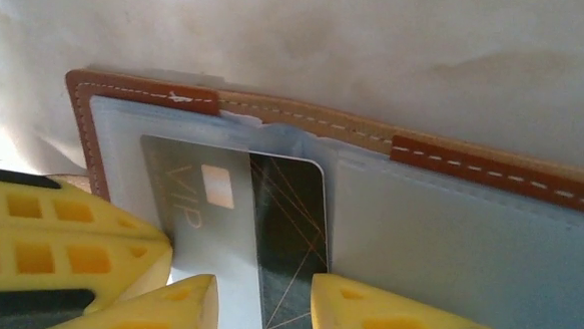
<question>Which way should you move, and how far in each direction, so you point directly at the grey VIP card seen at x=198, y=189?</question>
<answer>left: 1.8 cm; up: 1.6 cm</answer>
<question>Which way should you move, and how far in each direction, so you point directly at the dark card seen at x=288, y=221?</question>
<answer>right: 0.5 cm; up: 1.7 cm</answer>
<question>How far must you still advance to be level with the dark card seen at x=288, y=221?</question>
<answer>0.5 cm</answer>
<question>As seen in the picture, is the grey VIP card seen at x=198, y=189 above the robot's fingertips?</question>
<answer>yes</answer>
